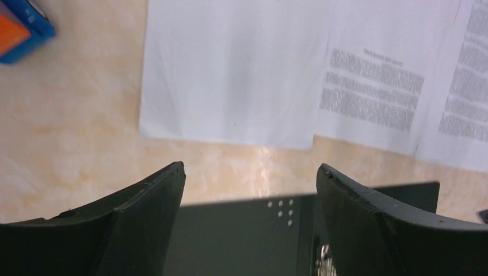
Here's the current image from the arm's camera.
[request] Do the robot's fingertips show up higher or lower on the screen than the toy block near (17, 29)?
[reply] lower
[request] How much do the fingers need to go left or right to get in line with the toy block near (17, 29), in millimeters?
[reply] 176 millimeters left
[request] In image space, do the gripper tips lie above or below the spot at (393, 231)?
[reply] above
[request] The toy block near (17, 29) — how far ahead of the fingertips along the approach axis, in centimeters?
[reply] 10.3 centimeters
